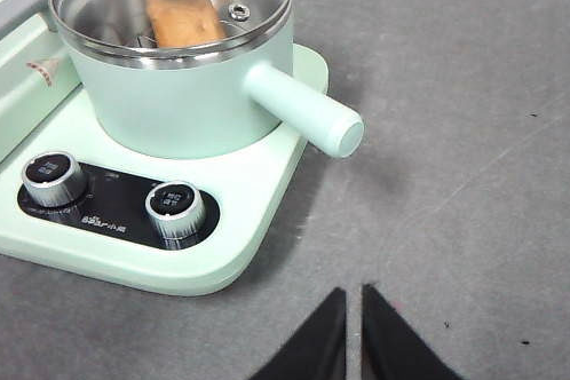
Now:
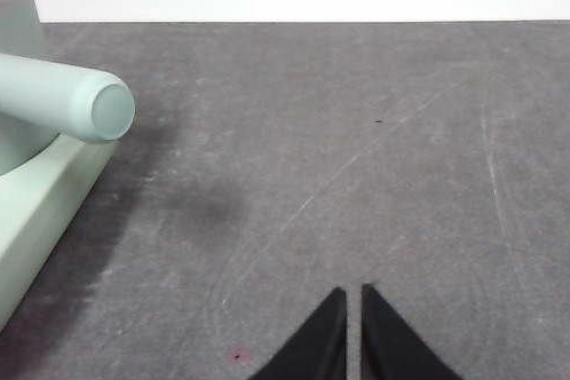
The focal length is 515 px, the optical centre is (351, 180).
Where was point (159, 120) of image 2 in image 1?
[348, 78]
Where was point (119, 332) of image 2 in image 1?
[319, 268]
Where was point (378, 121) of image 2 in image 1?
[533, 115]
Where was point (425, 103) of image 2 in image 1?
out of view
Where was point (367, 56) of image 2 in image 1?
[539, 30]
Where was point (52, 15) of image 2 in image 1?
out of view
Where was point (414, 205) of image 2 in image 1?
[547, 214]
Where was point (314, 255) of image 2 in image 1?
[457, 241]
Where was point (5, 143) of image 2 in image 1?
[263, 122]
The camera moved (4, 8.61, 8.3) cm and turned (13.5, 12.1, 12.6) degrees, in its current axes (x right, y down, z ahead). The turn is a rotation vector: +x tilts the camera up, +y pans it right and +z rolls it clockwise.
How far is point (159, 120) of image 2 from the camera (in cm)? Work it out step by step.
In image 1: (348, 78)
Lens distortion: small
Without the rotation = (348, 78) rotated by (-13.5, -12.1, -12.6) degrees = (230, 214)
Disparity in y = 214 - 120 = 94 px
Pixels from centre = 214 - 180 = 34 px
Depth = (focal length * move down - pixels from centre * move ahead) / disparity = (515 * 8.61 - 34 * 8.3) / 94 = (4434.15 - 282.2) / 94 = 4151.95 / 94 = 44.2 cm
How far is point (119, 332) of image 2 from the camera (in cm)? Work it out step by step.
In image 1: (319, 268)
Lens distortion: small
Without the rotation = (319, 268) rotated by (-13.5, -12.1, -12.6) degrees = (237, 424)
Disparity in x = 237 - 119 = 118 px
Pixels from centre = 237 - 351 = -114 px
Depth = (focal length * move right - pixels from centre * move ahead) / disparity = (515 * 4 - (-114) * 8.3) / 118 = (2060 - (-946.2)) / 118 = 3006.2 / 118 = 25.5 cm
